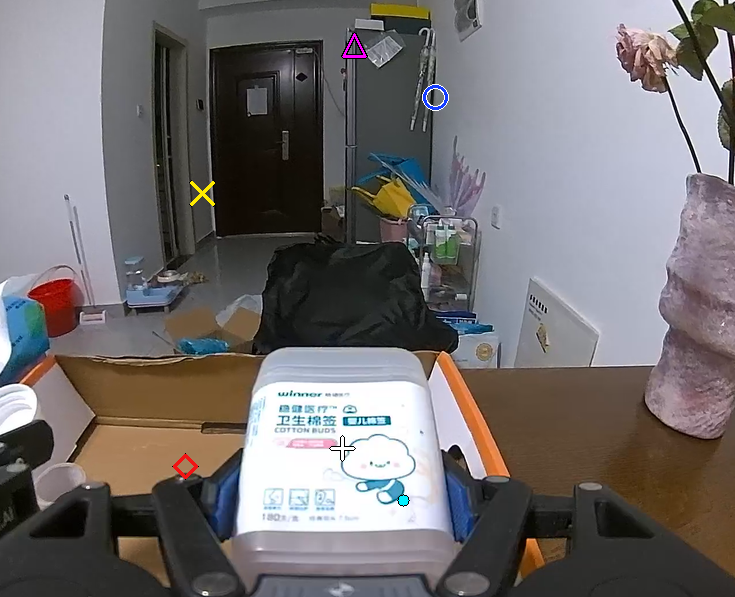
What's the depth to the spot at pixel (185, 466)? 0.29 meters
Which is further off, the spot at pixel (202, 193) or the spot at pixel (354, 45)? the spot at pixel (202, 193)
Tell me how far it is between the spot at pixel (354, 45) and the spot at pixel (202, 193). 2.36 meters
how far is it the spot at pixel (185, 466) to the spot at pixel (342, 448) 0.24 meters
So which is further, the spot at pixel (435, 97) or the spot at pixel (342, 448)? the spot at pixel (435, 97)
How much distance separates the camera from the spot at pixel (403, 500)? 0.10 meters
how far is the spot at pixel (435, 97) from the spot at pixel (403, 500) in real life 2.84 meters
